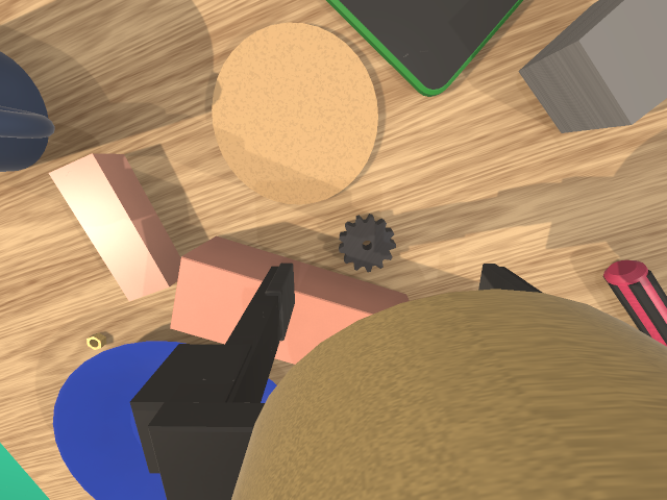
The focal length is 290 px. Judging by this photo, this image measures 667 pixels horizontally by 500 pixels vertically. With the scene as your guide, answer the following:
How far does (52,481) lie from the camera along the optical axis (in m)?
0.252

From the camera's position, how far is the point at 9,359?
0.704 ft

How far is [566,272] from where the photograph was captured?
17.7cm

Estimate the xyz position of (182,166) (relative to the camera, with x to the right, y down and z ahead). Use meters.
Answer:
(-0.086, -0.048, 0.168)

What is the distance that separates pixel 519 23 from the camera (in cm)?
14.1

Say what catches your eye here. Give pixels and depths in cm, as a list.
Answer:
- nut [96,341]: 20.6 cm
- gear [367,251]: 16.7 cm
- coaster [295,114]: 15.3 cm
- cube [603,66]: 11.1 cm
- block [238,275]: 14.2 cm

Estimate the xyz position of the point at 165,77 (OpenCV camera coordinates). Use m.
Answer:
(-0.089, -0.091, 0.154)

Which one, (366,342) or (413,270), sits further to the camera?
(413,270)

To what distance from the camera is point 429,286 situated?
18.3 centimetres

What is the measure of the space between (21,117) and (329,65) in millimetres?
133

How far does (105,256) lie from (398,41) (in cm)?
19.0

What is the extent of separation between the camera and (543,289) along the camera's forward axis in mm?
180

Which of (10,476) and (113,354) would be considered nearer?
(113,354)

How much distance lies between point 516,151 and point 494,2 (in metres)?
0.069

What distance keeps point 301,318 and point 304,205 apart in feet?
0.213

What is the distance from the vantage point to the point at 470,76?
0.148m

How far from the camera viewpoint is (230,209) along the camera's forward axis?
174 millimetres

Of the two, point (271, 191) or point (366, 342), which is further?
point (271, 191)
